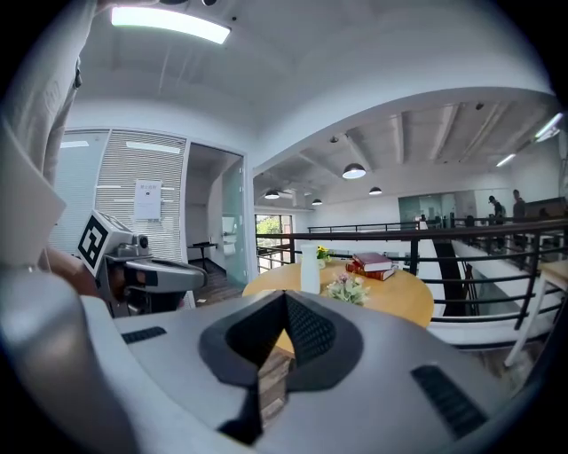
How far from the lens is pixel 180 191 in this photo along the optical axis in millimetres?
1374

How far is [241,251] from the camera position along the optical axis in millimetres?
2082

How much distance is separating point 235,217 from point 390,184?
18.873ft

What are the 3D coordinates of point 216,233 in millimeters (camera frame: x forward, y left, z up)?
(3275, 1760, -176)

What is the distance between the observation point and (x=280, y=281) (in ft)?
2.457

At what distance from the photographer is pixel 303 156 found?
3932mm

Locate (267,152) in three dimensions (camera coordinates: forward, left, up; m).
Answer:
(1.922, 0.265, 1.150)

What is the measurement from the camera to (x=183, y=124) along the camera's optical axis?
4.418ft

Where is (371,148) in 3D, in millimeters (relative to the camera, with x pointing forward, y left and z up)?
(3614, -2865, 2595)

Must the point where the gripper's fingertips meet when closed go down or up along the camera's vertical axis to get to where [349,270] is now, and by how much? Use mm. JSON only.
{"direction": "down", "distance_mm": 228}

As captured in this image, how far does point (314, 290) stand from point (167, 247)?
5.445 feet

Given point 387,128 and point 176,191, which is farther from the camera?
point 387,128

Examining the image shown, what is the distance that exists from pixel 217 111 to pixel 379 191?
5.526 m

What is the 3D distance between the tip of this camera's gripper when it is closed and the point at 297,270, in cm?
88.5

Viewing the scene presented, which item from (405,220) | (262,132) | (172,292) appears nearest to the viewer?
(172,292)

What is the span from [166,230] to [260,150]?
1.842m

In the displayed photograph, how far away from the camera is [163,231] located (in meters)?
1.248

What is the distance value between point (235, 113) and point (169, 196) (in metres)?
1.808

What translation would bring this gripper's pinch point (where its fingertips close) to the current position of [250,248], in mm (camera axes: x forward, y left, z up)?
(1913, 516, -285)

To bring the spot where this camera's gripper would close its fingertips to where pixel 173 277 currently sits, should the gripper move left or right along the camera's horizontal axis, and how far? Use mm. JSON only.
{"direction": "left", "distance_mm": 122}

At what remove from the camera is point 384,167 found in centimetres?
455.8

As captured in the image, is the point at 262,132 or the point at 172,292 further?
the point at 262,132

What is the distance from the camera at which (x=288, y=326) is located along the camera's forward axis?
92 millimetres

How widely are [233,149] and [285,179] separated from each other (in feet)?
11.922

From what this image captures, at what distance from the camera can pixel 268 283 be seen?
0.736 m

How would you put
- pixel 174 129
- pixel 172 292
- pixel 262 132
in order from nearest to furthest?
pixel 172 292, pixel 174 129, pixel 262 132

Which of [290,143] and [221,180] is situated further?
[221,180]
